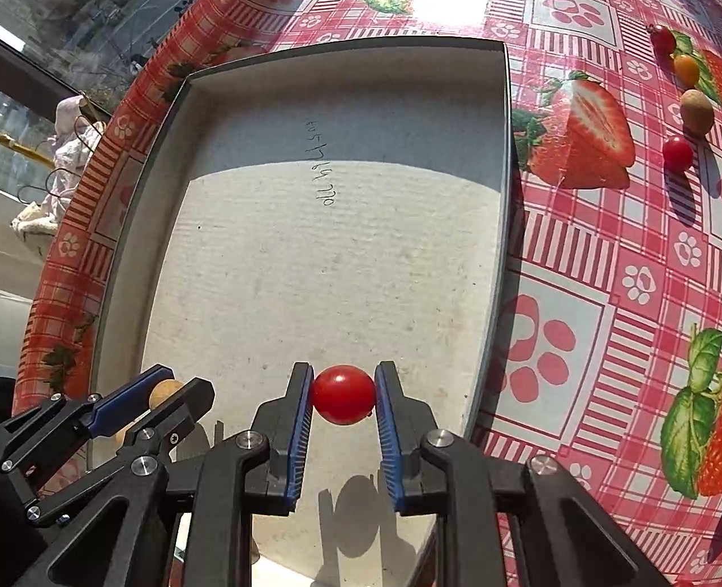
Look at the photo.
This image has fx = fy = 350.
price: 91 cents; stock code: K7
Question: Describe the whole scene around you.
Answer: My gripper is holding a small round red object, like a cherry tomato, over a shallow pale box with some handwriting inside. A second gripper is at the left with a small tan ball. The box sits on a red and white checked cloth printed with strawberries and paw prints, and a few more small round items lie at the upper right.

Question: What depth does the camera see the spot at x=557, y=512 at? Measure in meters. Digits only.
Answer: 0.053

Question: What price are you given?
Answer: 91 cents

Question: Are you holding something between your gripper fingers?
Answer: Yes, there is a small round red item between my gripper fingers.

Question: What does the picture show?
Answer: It shows two black robot grippers working over a shallow, light-coloured box on a patterned red cloth, with one of them holding a small red round object.

